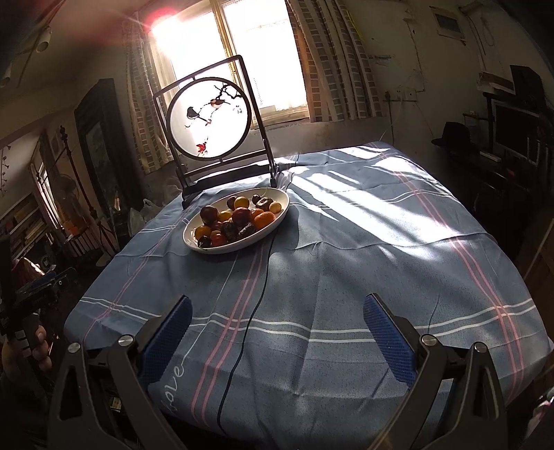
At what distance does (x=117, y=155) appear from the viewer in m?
1.307

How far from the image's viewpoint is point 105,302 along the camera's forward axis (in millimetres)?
358

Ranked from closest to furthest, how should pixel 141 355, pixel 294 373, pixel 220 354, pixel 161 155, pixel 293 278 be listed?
pixel 141 355 → pixel 294 373 → pixel 220 354 → pixel 293 278 → pixel 161 155

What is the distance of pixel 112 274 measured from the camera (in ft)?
1.485

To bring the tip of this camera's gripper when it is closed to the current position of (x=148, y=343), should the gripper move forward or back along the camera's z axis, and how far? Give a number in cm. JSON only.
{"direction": "back", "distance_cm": 6.4}

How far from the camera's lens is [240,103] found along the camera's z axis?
59.2 cm

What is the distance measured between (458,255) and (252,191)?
0.497 metres

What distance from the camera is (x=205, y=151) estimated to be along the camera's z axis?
0.672 m

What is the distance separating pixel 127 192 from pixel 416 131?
7.247 ft

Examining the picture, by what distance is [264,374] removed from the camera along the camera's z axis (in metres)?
0.178

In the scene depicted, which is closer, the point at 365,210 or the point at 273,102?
the point at 365,210

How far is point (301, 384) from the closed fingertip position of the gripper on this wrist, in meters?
0.110

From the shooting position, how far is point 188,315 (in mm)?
103

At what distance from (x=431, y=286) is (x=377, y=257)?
9.6 cm

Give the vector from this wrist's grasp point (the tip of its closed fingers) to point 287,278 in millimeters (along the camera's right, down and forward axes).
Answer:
(12, 23, 170)

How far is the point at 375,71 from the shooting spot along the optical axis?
90.4 cm

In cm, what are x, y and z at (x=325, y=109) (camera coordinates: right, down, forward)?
(26.3, -70.0, 101.3)

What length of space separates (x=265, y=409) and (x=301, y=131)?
136.3cm

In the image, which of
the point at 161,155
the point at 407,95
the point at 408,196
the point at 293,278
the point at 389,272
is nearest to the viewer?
the point at 389,272

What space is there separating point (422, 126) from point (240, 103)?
1.157 meters

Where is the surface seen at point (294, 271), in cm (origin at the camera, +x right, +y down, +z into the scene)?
(2.4, 5.3, 31.1)

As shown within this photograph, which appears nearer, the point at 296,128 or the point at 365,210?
the point at 365,210

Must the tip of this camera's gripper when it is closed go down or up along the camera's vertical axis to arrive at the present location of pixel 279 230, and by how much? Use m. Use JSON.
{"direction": "up", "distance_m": 0.048}

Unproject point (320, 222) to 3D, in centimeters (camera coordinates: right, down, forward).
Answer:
(8.3, -2.7, 41.4)

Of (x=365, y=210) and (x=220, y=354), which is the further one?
(x=365, y=210)

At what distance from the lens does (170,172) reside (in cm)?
147.5

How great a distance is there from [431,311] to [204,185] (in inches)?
30.14
